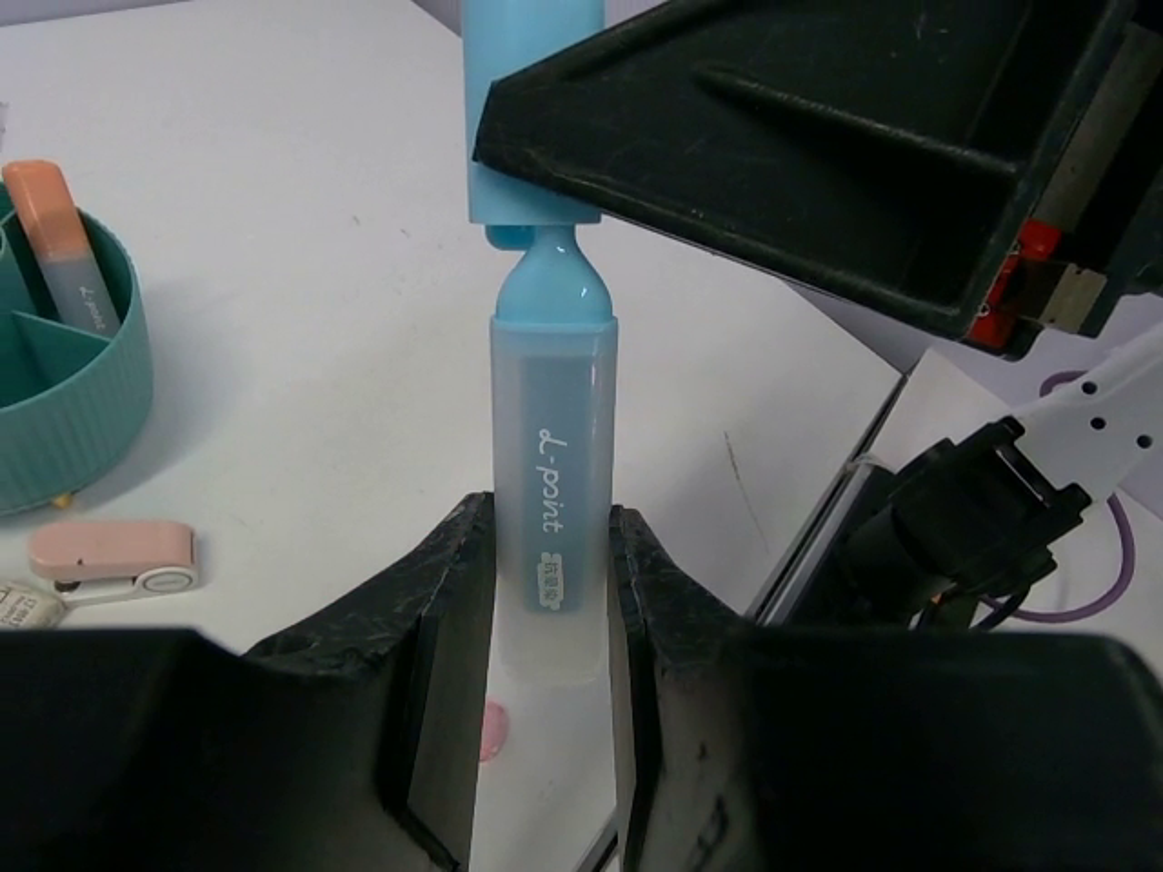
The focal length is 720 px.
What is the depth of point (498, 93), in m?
0.11
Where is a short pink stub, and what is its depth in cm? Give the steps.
Location: (495, 743)
Edges: (492, 757), (497, 703)
Size in the image = √((497 - 492)² + (757 - 703)²) = 54 px
Actual size ≈ 2.6 cm
Depth = focal length · actual size / size in the image = 720 · 2.6 / 54 = 34.7 cm
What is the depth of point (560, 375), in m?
0.13
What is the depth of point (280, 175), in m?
0.54
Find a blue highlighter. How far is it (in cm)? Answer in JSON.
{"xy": [555, 326], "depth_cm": 12.4}
